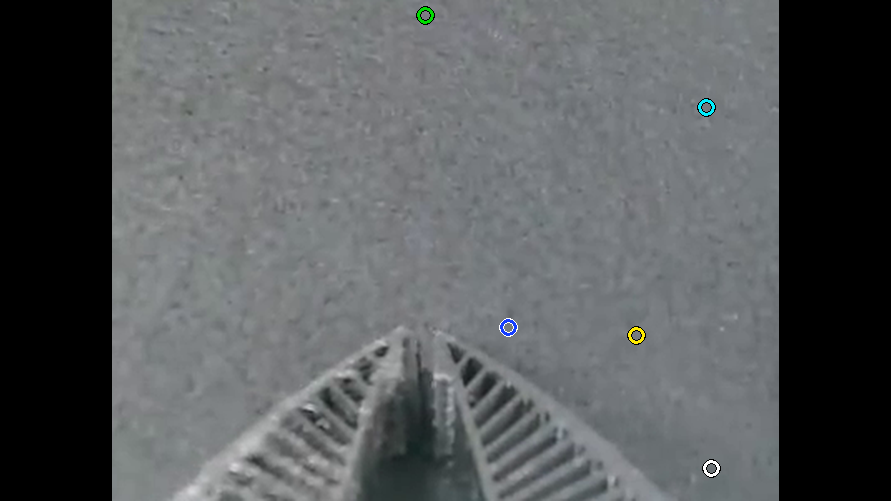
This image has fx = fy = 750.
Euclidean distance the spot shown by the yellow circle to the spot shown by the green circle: 79 millimetres
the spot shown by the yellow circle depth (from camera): 131 millimetres
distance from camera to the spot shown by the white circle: 121 millimetres
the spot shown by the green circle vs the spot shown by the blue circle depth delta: 28 millimetres
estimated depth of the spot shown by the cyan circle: 151 millimetres
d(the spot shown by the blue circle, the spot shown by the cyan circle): 63 millimetres
